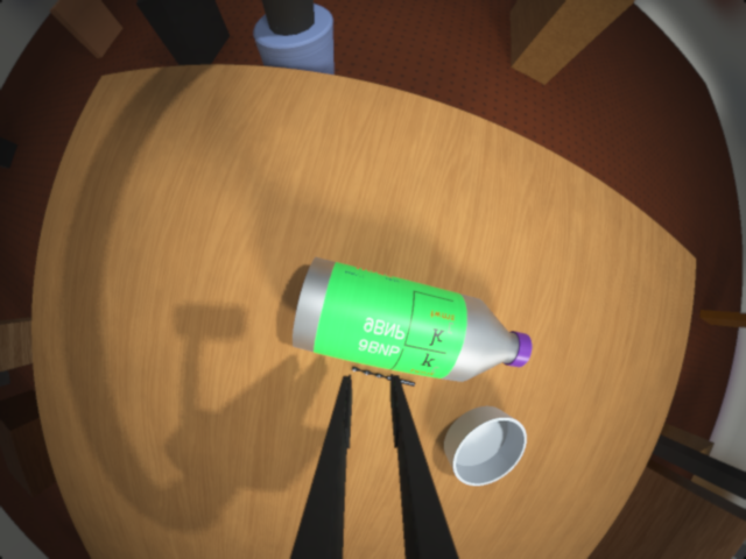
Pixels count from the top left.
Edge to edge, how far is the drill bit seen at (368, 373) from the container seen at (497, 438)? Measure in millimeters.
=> 61
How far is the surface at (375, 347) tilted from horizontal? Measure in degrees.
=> 26
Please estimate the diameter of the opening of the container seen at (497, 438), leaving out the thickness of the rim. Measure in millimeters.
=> 74
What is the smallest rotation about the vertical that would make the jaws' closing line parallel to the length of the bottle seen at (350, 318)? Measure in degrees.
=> 15
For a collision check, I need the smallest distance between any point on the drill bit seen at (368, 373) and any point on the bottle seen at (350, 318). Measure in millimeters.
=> 23
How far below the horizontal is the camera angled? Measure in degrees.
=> 85
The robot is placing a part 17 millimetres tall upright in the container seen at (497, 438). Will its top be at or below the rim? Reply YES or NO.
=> YES
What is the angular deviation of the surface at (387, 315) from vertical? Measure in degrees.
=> 77
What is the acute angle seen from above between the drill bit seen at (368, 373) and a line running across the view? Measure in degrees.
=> 18
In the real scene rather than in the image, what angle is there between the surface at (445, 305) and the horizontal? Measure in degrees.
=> 42
